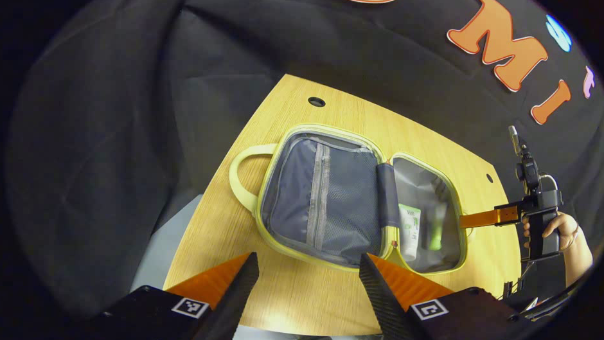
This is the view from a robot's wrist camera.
What is the distance between the camera and the spot at <347, 36>, in centimeters? No need to be exact. Answer in JSON. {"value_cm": 51}
Tell me the distance from the viewpoint to the spot at <205, 137>. Report lengths in centimeters. No need to be exact. Answer in JSON. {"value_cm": 86}
What's the range from the camera to the spot at <370, 56>, in centimeters? No need to be exact. Answer in JSON. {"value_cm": 56}
Depth estimate for the spot at <233, 108>, please. Report lengths in centimeters. No need to be exact. Answer in JSON. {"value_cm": 79}
I'd like the distance from the camera to the spot at <384, 26>. Report lengths in centimeters. No need to be exact. Answer in JSON. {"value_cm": 44}
So is the spot at <221, 28> further from the camera than 100 cm, would you say? Answer in JSON. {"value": false}
depth from camera for the spot at <288, 58>
Report lengths in centimeters. No need to be exact. Answer in JSON. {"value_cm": 63}
